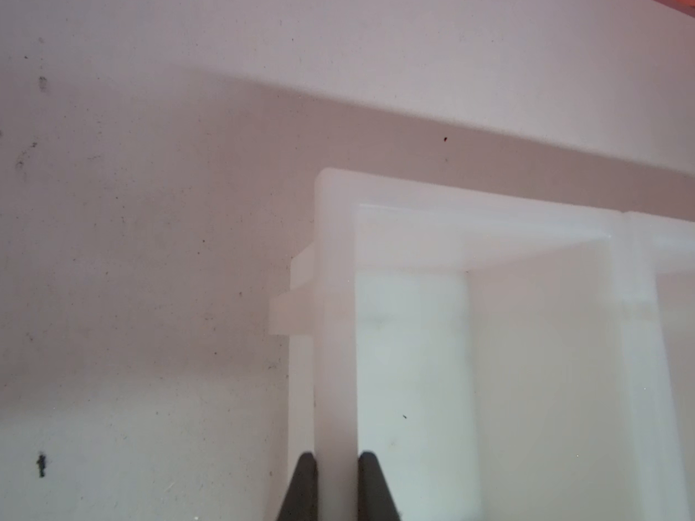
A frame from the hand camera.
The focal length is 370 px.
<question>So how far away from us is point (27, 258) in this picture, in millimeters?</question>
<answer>136mm</answer>
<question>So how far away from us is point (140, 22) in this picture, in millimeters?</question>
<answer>167mm</answer>
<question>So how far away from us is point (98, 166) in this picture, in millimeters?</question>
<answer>151mm</answer>
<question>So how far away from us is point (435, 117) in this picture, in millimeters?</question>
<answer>222mm</answer>
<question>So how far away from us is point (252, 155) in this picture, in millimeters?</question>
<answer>176mm</answer>
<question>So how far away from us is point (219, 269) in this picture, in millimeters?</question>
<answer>162mm</answer>
